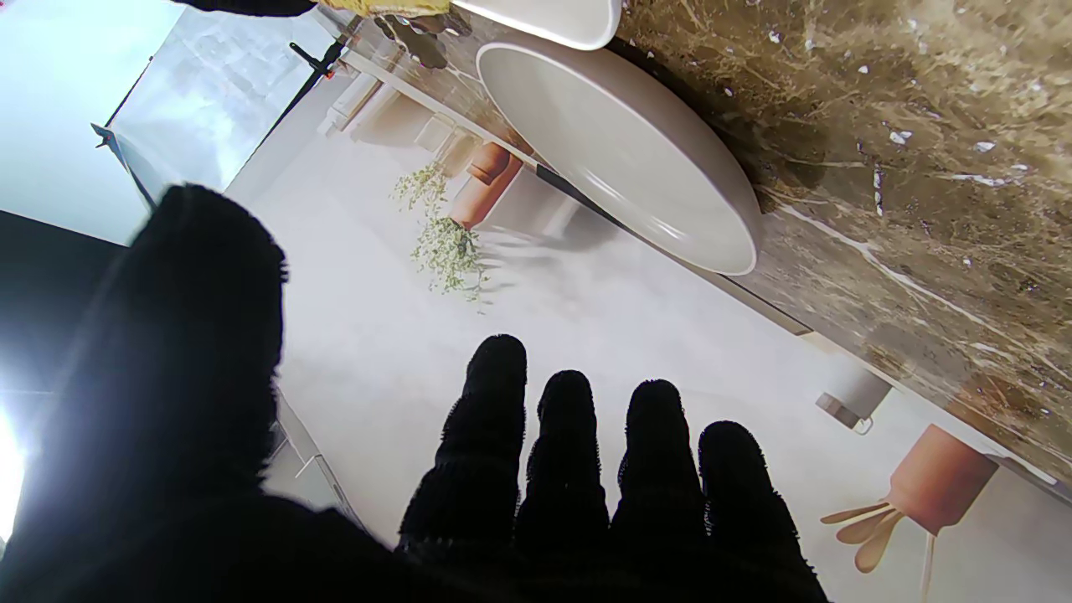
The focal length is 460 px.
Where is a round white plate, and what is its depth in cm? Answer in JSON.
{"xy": [615, 132], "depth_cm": 34.3}
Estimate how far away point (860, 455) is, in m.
0.536
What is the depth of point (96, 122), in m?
2.120
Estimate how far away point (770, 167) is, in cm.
26.3
